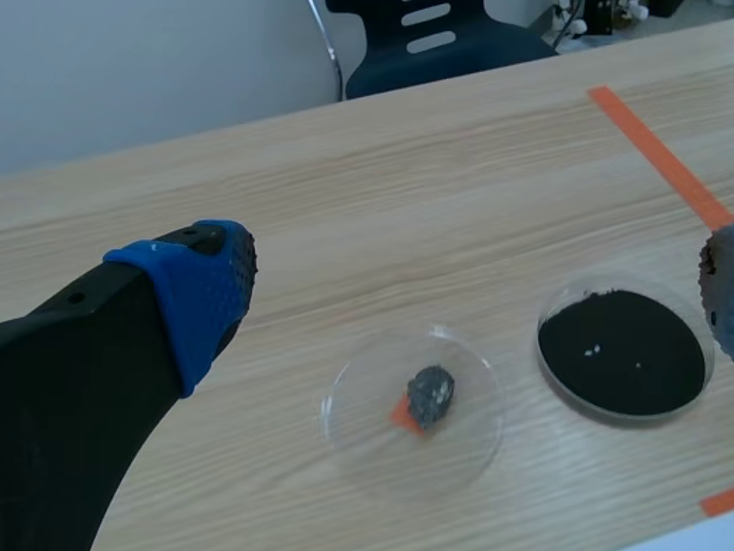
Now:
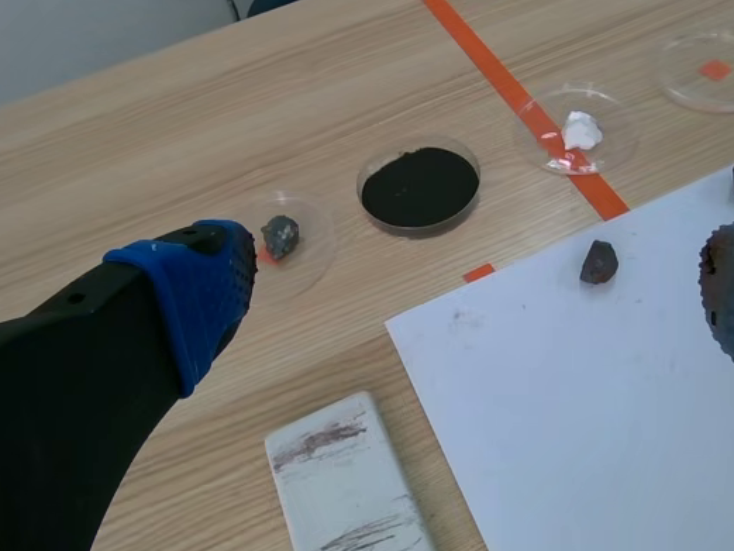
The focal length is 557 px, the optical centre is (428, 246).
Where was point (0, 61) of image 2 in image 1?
[95, 100]
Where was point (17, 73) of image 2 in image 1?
[108, 114]
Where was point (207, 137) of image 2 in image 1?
[330, 231]
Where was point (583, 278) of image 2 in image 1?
out of view
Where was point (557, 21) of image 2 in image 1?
out of view
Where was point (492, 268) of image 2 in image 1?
out of view
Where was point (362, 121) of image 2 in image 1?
[530, 240]
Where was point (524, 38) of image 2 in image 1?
[730, 160]
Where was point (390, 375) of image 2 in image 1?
out of view
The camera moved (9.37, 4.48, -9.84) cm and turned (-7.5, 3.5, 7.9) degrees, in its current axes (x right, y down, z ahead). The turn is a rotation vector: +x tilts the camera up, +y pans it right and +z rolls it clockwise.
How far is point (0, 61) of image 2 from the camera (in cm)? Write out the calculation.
Same point in image 1: (95, 100)
Lens distortion: small
Corrected for the turn = (95, 100) rotated by (7.5, -3.5, -7.9) degrees = (8, 66)
Parallax in x = 8 − 0 = 8 px, too small to triangulate
Depth by eye ≈ 108.3 cm
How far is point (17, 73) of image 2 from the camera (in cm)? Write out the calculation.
Same point in image 1: (108, 114)
Lens distortion: small
Corrected for the turn = (108, 114) rotated by (7.5, -3.5, -7.9) degrees = (26, 79)
Parallax in x = 26 − 17 = 9 px, too small to triangulate
Depth by eye ≈ 111.4 cm
